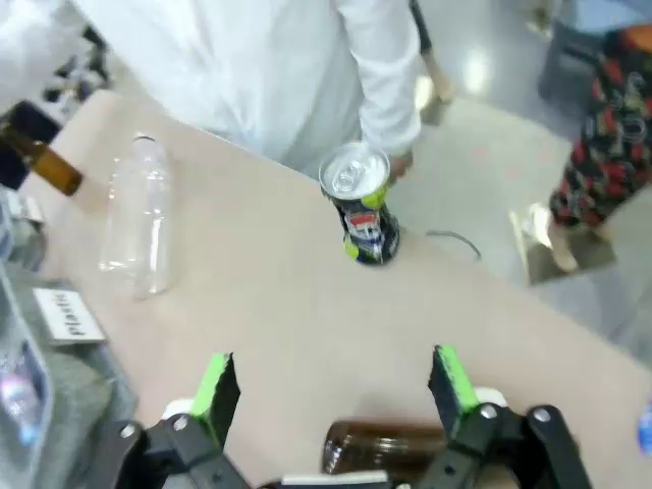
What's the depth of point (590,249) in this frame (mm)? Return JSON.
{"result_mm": 1052}
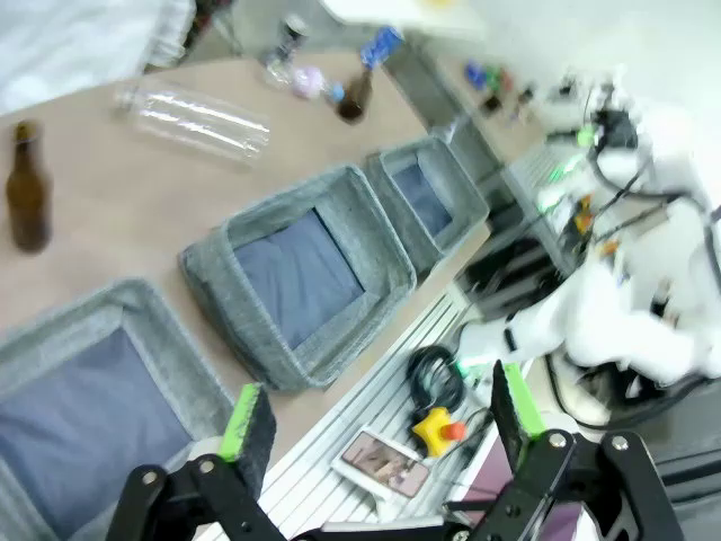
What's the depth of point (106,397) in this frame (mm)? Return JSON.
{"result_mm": 367}
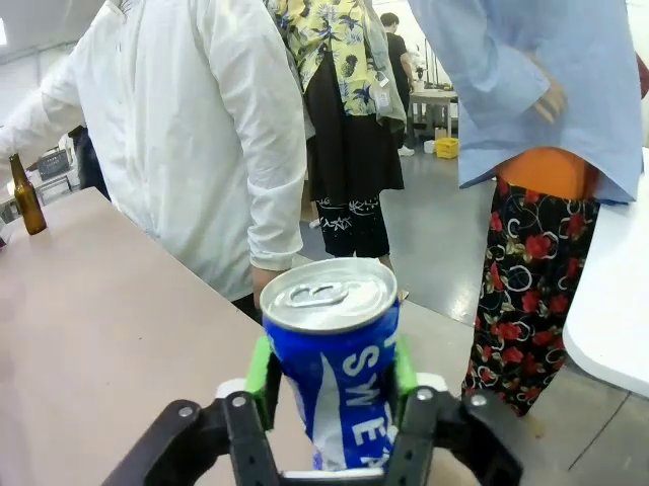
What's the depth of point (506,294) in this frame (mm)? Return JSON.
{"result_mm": 642}
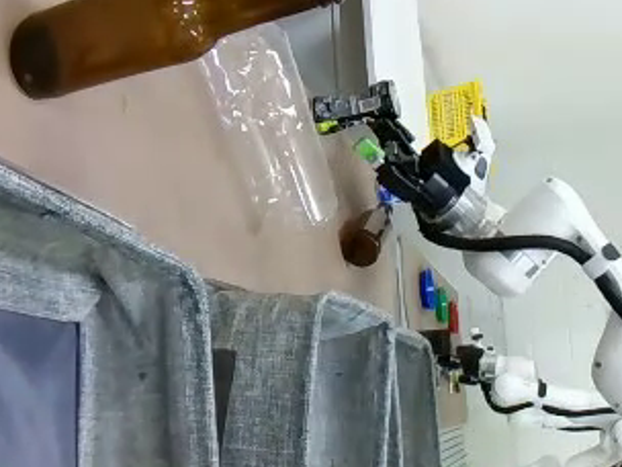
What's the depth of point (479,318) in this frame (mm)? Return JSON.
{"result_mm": 3661}
